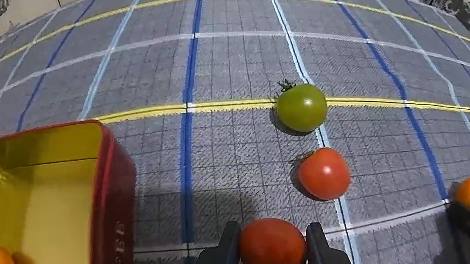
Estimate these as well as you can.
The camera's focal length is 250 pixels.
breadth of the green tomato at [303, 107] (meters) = 0.038
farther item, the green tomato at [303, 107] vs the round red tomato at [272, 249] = green tomato
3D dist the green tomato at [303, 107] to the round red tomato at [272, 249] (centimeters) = 10.2
